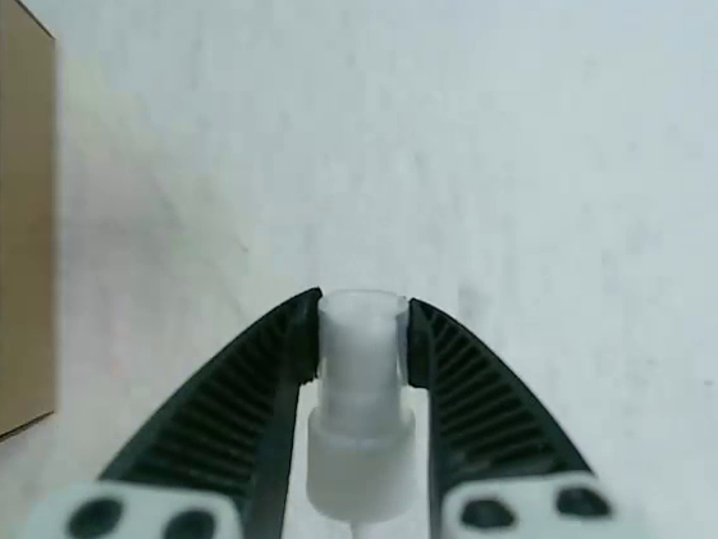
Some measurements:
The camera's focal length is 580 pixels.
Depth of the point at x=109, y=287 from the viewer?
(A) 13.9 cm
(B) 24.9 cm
B

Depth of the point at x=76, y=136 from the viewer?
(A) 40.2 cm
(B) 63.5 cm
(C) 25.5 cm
C

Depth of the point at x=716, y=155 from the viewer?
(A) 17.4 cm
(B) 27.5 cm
B

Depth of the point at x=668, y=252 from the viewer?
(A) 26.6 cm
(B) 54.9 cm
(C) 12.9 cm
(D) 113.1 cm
A

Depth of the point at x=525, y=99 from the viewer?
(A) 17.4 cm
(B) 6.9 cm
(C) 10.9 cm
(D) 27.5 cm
D

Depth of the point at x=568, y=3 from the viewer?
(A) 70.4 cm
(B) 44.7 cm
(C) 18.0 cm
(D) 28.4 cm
D

